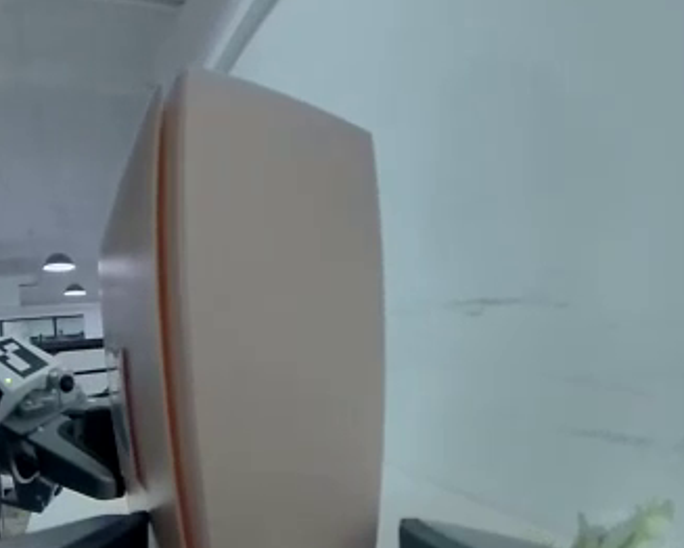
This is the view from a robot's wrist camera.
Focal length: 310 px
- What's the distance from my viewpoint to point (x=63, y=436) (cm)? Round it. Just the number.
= 16
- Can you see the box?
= yep
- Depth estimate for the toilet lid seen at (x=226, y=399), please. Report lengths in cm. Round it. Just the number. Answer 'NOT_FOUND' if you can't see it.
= NOT_FOUND
